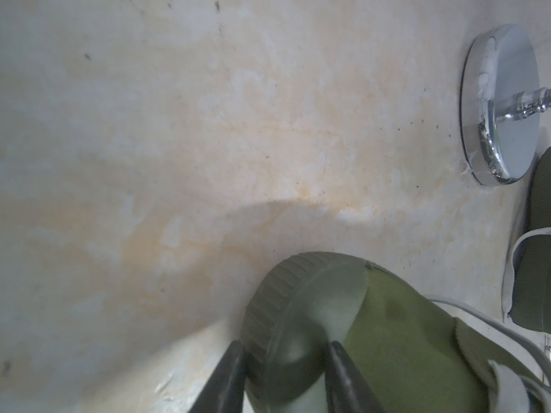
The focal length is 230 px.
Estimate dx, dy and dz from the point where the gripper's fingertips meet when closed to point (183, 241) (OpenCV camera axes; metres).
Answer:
(-0.039, -0.040, 0.003)

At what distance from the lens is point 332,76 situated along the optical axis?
137 millimetres

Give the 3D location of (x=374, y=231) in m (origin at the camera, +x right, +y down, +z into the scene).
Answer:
(0.069, 0.017, 0.160)

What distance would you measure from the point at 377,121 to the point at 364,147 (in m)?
0.02

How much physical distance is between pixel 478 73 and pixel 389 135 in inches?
5.04

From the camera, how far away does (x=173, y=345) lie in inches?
3.71

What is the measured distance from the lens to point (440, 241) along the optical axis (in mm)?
209

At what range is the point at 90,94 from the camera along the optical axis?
8.0 cm

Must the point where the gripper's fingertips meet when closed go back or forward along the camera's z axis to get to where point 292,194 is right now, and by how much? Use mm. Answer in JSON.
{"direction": "forward", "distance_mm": 31}

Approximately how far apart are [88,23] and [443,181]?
0.823 ft

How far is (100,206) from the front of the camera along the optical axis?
0.269 feet

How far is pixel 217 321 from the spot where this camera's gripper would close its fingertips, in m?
0.03

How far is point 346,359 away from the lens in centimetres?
7.8

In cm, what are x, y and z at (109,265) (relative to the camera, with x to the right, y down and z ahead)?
(-6.0, 2.0, 8.4)

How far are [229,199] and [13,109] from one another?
73 millimetres

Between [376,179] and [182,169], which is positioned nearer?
[182,169]

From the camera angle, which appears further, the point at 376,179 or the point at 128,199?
the point at 376,179

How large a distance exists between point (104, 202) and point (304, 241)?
9.3cm

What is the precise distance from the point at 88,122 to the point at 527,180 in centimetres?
48.8

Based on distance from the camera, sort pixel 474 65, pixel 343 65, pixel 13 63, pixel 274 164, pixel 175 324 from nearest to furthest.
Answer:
1. pixel 13 63
2. pixel 175 324
3. pixel 274 164
4. pixel 343 65
5. pixel 474 65

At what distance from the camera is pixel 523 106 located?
22.8 centimetres

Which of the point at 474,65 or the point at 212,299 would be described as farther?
the point at 474,65

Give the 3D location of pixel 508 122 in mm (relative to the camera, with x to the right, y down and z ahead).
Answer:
(224, -76, 224)

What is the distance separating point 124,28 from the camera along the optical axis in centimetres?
8.5

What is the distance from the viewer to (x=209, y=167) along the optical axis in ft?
0.33

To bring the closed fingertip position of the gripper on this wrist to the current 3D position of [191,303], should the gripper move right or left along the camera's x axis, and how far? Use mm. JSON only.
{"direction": "left", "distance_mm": 37}

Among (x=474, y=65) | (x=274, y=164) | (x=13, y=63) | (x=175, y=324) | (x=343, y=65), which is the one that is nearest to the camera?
(x=13, y=63)
